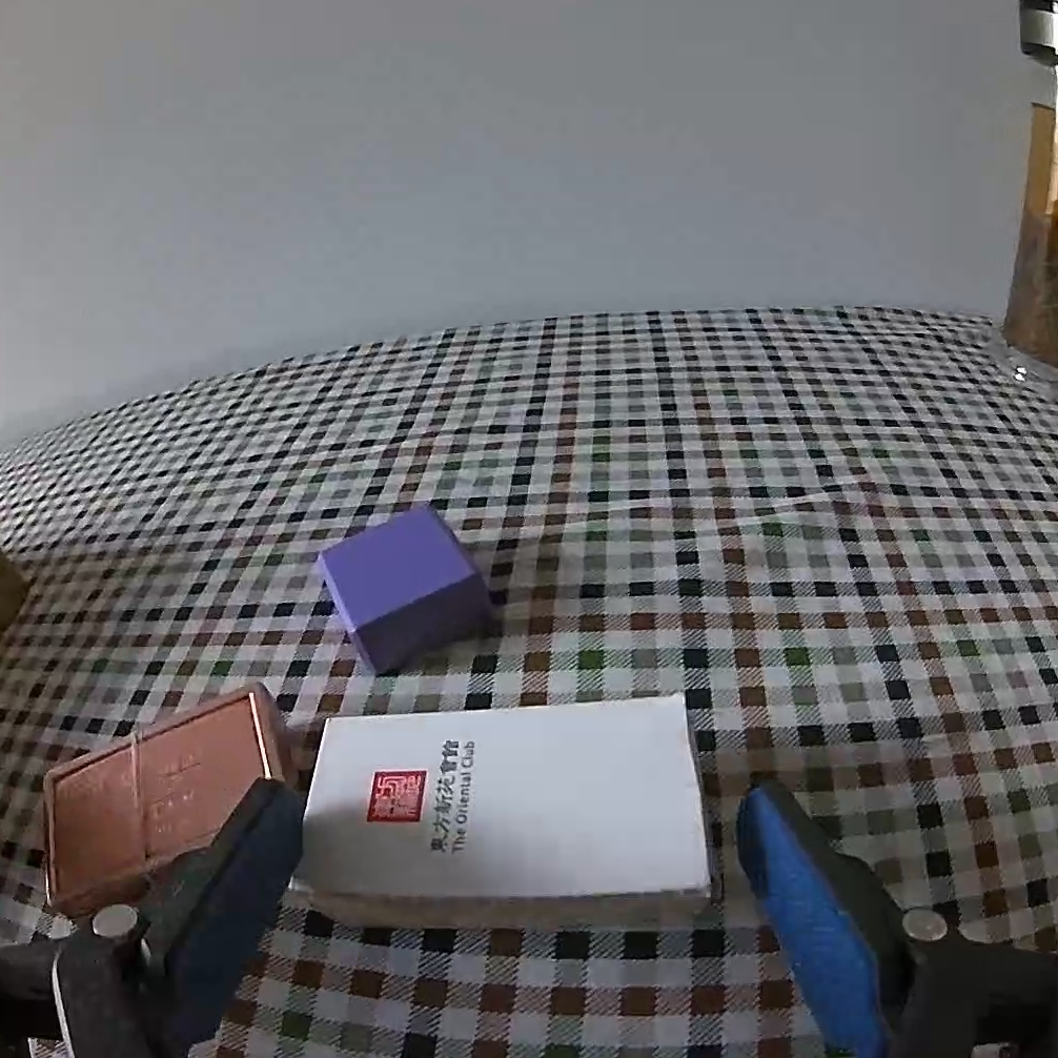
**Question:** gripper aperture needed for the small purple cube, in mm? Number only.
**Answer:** 37

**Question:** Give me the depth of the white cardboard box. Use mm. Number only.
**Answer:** 108

